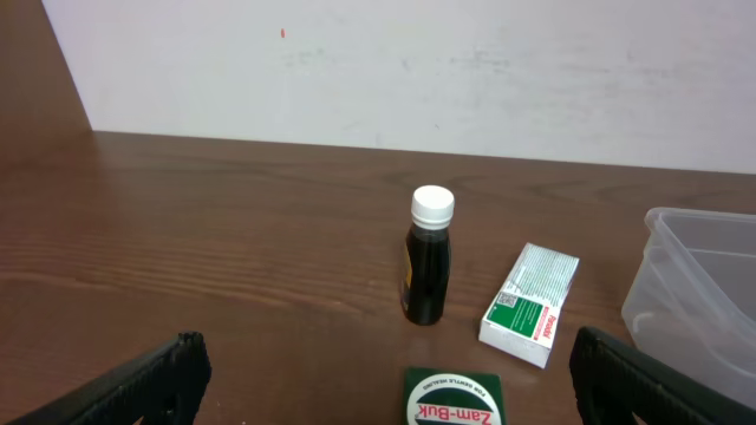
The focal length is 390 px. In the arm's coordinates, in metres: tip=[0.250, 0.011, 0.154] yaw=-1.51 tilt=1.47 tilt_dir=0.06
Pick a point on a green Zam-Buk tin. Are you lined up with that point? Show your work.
Green Zam-Buk tin: pixel (455, 400)
Going straight down, the gripper lands: below the image
Error right in the image ≈ 0.053 m
Error up in the image ≈ 0.076 m
Image right, in the arm's axes = (cos(yaw), sin(yaw)) = (cos(-1.51), sin(-1.51)) = (0.061, -0.998)
Image up, in the arm's axes = (-sin(yaw), cos(yaw)) = (0.998, 0.061)
Move = error right × image right + error up × image up = 0.053 × (0.061, -0.998) + 0.076 × (0.998, 0.061) = (0.079, -0.048) m
Goal = tip + move = (0.250, 0.011) + (0.079, -0.048) = (0.329, -0.037) m
Length of the move = √(0.079² + (-0.048)²) = 0.092 m
Lined up (within 0.02 m)? 0.092 ≥ 0.02, so no
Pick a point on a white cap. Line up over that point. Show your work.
White cap: pixel (432, 208)
Going straight down, the gripper lands: below the image
Error right in the image ≈ 0.038 m
Error up in the image ≈ 0.162 m
Image right, in the arm's axes = (cos(yaw), sin(yaw)) = (cos(-1.51), sin(-1.51)) = (0.061, -0.998)
Image up, in the arm's axes = (-sin(yaw), cos(yaw)) = (0.998, 0.061)
Move = error right × image right + error up × image up = 0.038 × (0.061, -0.998) + 0.162 × (0.998, 0.061) = (0.164, -0.028) m
Goal = tip + move = (0.250, 0.011) + (0.164, -0.028) = (0.414, -0.017) m
Length of the move = √(0.164² + (-0.028)²) = 0.166 m
Lined up before the move (within 0.02 m)? 0.166 ≥ 0.02, so no
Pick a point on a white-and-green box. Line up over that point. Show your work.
White-and-green box: pixel (530, 303)
Going straight down, the gripper lands: below the image
Error right in the image ≈ 0.124 m
Error up in the image ≈ 0.154 m
Image right, in the arm's axes = (cos(yaw), sin(yaw)) = (cos(-1.51), sin(-1.51)) = (0.061, -0.998)
Image up, in the arm's axes = (-sin(yaw), cos(yaw)) = (0.998, 0.061)
Move = error right × image right + error up × image up = 0.124 × (0.061, -0.998) + 0.154 × (0.998, 0.061) = (0.161, -0.114) m
Goal = tip + move = (0.250, 0.011) + (0.161, -0.114) = (0.411, -0.103) m
Length of the move = √(0.161² + (-0.114)²) = 0.197 m
Lined up before the move (within 0.02 m)? 0.197 ≥ 0.02, so no
